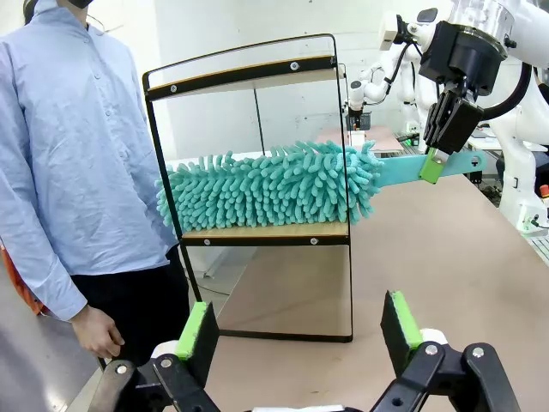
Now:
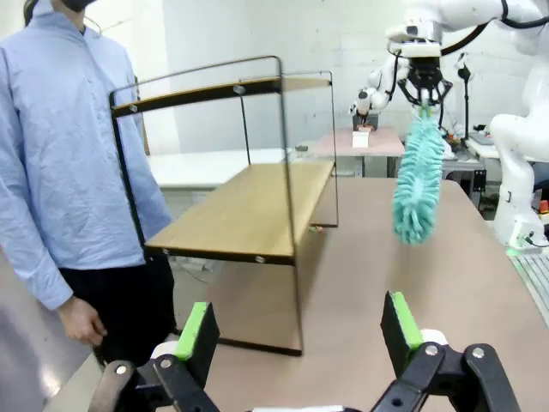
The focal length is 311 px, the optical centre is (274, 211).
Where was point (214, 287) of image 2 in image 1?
[242, 283]
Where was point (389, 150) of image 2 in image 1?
[386, 147]
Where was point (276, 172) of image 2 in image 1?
hidden
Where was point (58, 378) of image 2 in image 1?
[64, 397]
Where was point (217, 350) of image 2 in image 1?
[259, 346]
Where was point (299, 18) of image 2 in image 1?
[287, 22]
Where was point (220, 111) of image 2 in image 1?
[213, 116]
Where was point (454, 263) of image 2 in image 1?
[475, 245]
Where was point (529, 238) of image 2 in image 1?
[535, 221]
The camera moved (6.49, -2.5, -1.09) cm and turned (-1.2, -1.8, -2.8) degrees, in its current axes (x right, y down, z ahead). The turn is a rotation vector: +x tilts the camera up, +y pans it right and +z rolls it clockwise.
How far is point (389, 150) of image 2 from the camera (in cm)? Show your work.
Same point in image 1: (386, 147)
Lens distortion: too large to triangulate
Depth by eye: about 178.0 cm
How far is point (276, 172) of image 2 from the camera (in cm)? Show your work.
Same point in image 1: hidden, so can't triangulate
Depth by eye: about 63.3 cm
